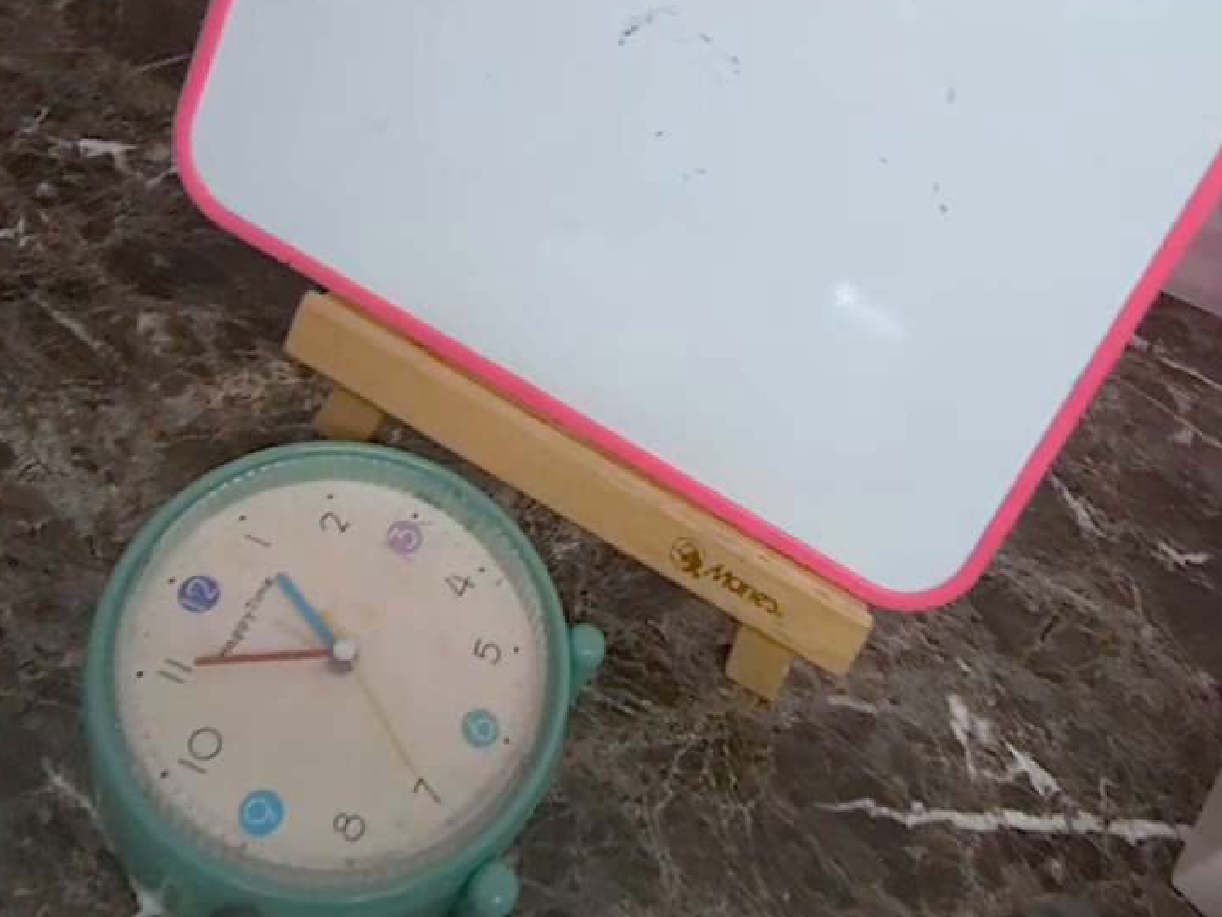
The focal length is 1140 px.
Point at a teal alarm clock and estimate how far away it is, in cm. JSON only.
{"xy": [328, 693], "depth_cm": 29.6}
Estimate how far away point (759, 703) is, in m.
0.36
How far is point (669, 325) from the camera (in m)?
0.32
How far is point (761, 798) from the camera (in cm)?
34.5
